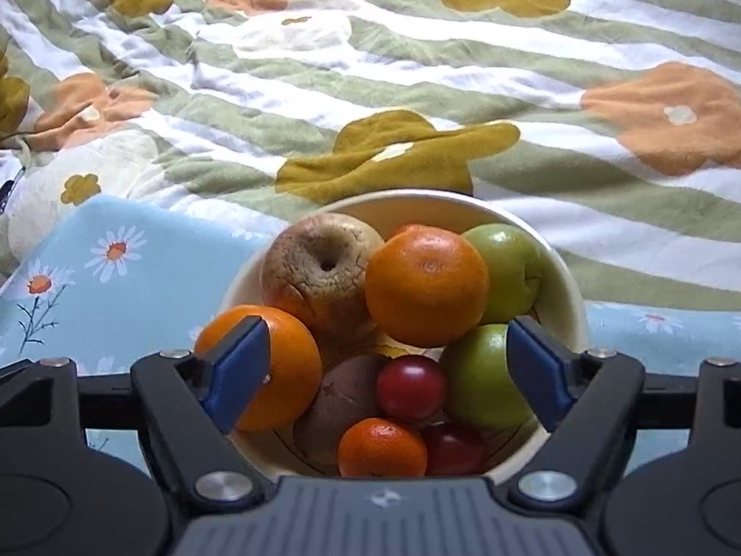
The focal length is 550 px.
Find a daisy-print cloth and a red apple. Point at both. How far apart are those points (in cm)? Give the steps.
Daisy-print cloth: at (125, 280), depth ≈ 37.0 cm
Red apple: at (412, 387), depth ≈ 22.8 cm
Offset across the image ≈ 20.3 cm
Depth offset = 37.0 - 22.8 = 14.2 cm
Straight-line distance = √(offset across the image² + depth offset²) = √(20.3² + 14.2²) = 24.8 cm
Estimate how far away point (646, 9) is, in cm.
90.0
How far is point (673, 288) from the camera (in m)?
0.505
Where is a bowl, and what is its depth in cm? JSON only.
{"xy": [559, 307], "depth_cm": 27.7}
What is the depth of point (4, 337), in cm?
33.9
